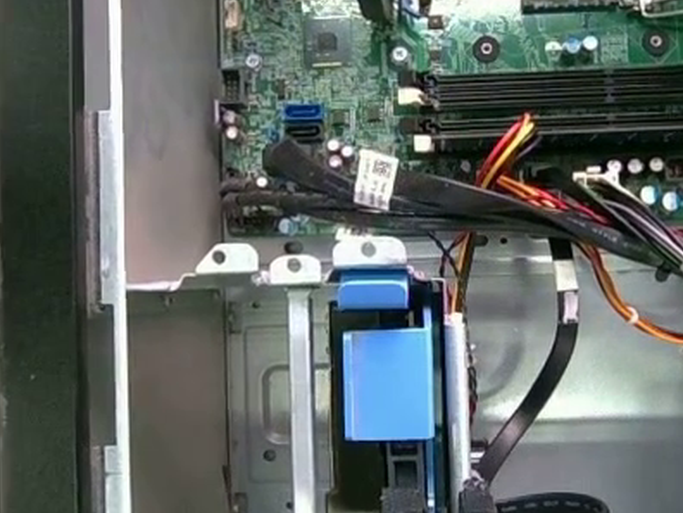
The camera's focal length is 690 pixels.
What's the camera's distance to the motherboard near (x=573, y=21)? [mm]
296
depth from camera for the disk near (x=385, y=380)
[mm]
162
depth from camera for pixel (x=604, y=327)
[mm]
306
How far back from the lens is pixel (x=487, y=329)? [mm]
312
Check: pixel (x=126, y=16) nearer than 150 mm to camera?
Nope
